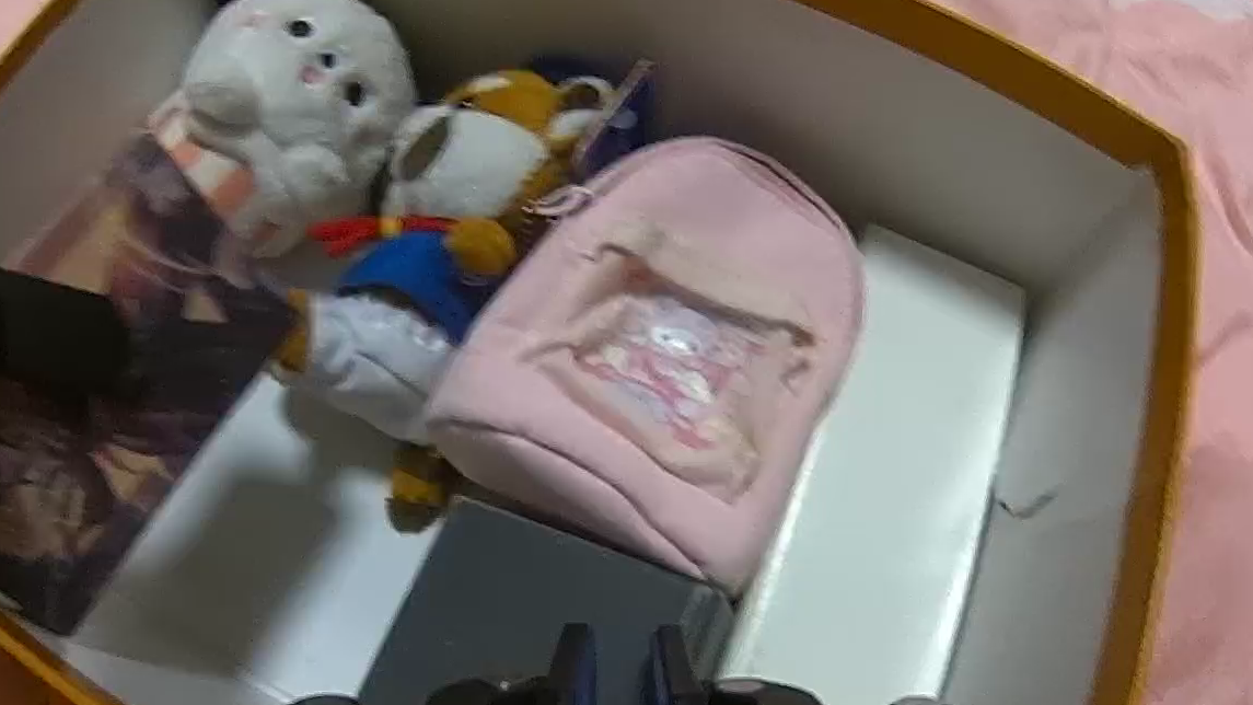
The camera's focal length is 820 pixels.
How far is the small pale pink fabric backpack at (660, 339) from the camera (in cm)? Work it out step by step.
Physical span ≈ 8.5 cm
Edge pixels: (514, 275), (822, 410)
Apparent span = √((822 - 514)² + (410 - 275)²) = 336 px
Depth = focal length × physical span / apparent span = 820 × 8.5 / 336 = 20.7 cm
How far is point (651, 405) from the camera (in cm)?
19.7
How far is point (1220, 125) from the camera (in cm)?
27.7
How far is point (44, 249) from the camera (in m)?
0.125
